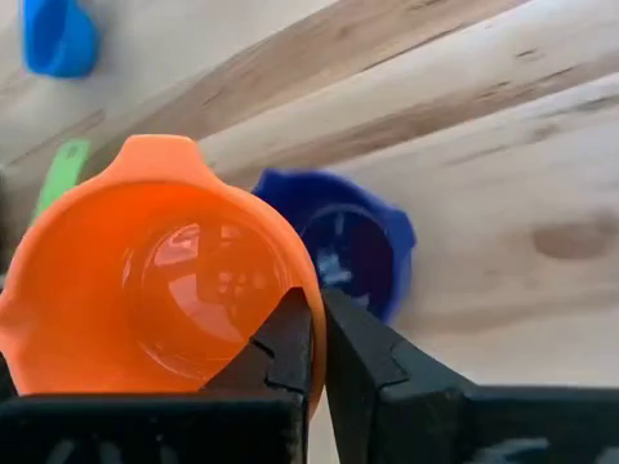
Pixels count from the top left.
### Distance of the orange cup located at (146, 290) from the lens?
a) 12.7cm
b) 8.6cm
a

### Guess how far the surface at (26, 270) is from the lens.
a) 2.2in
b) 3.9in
b

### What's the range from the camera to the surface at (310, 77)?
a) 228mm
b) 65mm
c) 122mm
a

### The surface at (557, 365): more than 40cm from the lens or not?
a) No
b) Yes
a

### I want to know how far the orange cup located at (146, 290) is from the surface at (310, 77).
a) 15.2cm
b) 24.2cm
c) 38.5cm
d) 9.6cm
a

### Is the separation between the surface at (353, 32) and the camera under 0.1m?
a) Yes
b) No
b

